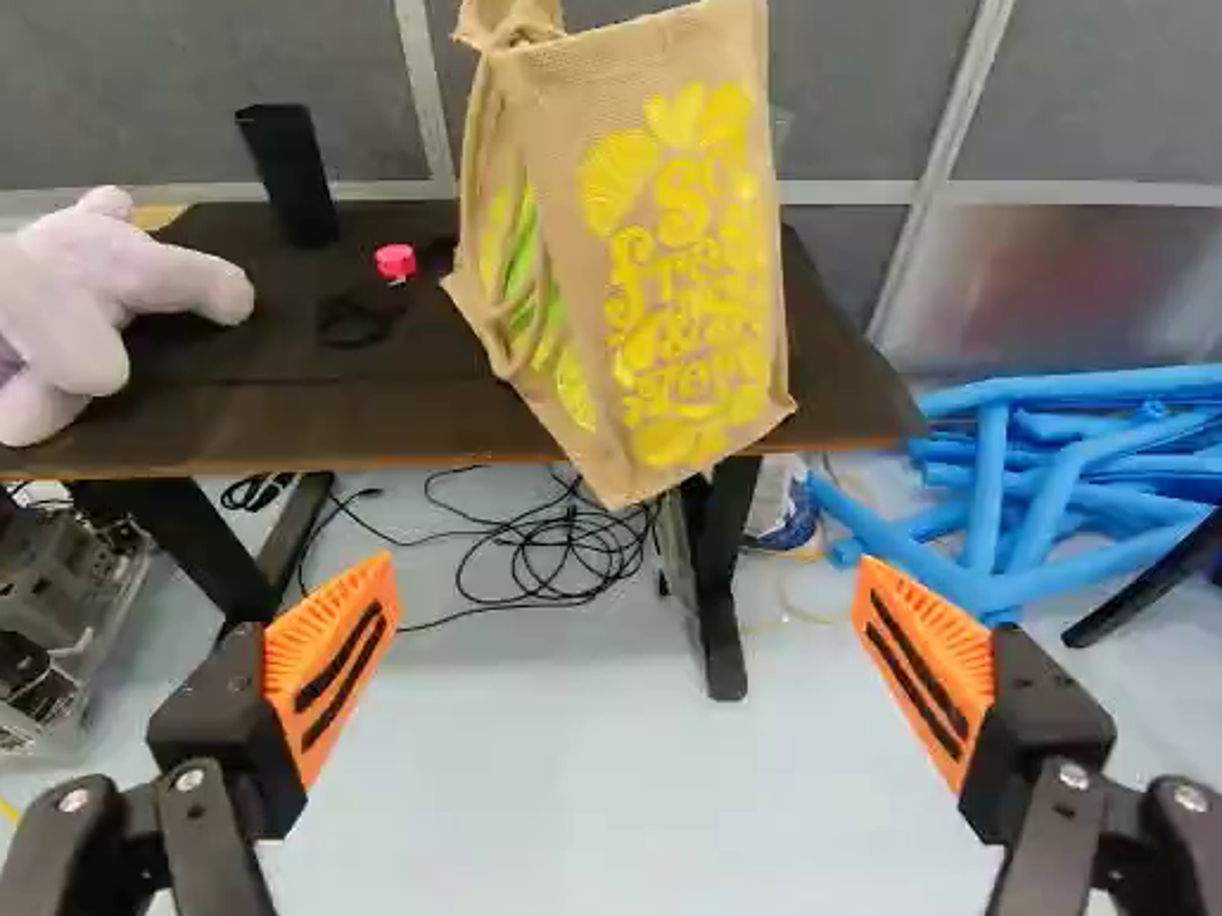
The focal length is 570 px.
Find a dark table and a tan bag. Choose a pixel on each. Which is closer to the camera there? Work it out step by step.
Dark table: at (179, 399), depth: about 56.3 cm
Tan bag: at (667, 269), depth: about 38.0 cm
Comparison: 38.0 < 56.3
Closer: tan bag
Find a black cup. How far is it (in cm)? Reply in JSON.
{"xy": [285, 169], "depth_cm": 72.5}
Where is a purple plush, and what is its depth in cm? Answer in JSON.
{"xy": [36, 314], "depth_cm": 48.3}
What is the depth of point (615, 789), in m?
0.898
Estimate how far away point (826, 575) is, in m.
1.186
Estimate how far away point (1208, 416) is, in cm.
130.3
